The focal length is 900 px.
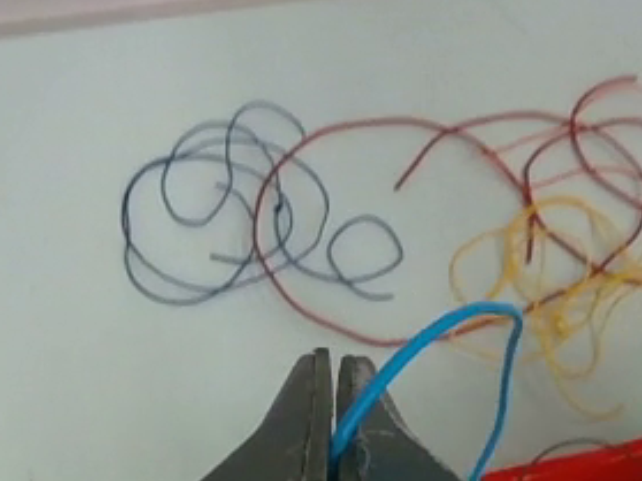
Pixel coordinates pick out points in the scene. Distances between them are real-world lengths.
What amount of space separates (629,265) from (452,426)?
190mm

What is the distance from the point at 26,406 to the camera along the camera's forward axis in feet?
1.887

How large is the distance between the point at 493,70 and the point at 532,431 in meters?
0.321

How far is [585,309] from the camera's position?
0.633m

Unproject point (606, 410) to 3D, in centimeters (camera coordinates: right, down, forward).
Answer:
(19.1, 11.4, 59.1)

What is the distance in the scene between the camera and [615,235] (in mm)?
669

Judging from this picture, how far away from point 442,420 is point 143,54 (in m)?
0.389

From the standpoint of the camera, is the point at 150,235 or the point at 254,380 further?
the point at 150,235

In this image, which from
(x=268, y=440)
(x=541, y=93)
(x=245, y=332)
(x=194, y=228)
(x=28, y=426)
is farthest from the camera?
(x=541, y=93)

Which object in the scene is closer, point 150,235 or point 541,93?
point 150,235

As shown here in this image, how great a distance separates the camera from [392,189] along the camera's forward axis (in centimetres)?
68.3

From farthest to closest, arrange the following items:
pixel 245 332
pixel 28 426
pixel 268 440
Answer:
pixel 245 332 > pixel 28 426 > pixel 268 440

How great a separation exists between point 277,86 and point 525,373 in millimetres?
307

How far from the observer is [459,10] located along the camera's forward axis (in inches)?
31.40

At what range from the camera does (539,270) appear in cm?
65.0

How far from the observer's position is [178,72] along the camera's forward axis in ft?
2.423

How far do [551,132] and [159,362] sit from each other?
0.360 meters

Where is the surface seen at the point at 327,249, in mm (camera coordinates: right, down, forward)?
(5, 7, 651)

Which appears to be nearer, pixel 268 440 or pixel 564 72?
pixel 268 440

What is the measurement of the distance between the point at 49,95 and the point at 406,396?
0.371 meters

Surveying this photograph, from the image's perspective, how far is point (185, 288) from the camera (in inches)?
24.72

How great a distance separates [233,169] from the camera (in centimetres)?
68.7

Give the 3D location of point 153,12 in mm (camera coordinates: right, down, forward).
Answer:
(-143, -194, 776)
